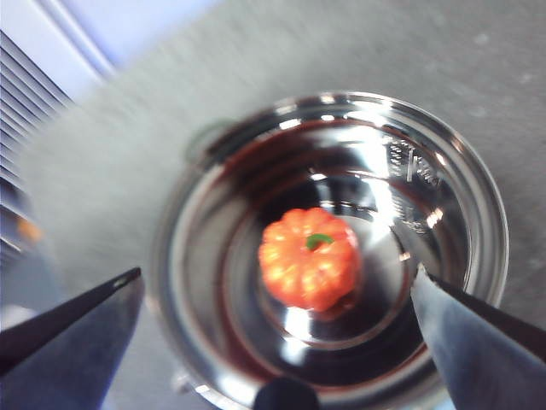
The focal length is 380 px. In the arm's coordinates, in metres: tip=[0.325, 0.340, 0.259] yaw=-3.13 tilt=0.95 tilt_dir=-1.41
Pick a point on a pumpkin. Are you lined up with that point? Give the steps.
Pumpkin: pixel (309, 255)
Going straight down, the gripper lands at: (330, 374)
Gap right in the picture: about -0.005 m
Gap up in the picture: about 0.071 m
Picture right, in the arm's axes = (cos(yaw), sin(yaw)) = (cos(-3.13), sin(-3.13)) = (-1.000, -0.012)
Picture up, in the arm's axes = (-sin(yaw), cos(yaw)) = (0.012, -1.000)
Move = gap right * picture right + gap up * picture up = -0.005 * (-1.000, -0.012) + 0.071 * (0.012, -1.000) = (0.006, -0.071) m
Goal = tip + move = (0.325, 0.340) + (0.006, -0.071) = (0.331, 0.269) m
Length of the move = sqrt(0.006^2 + (-0.071)^2) = 0.071 m
Lined up (within 0.02 m)? 0.071 >= 0.02, so no
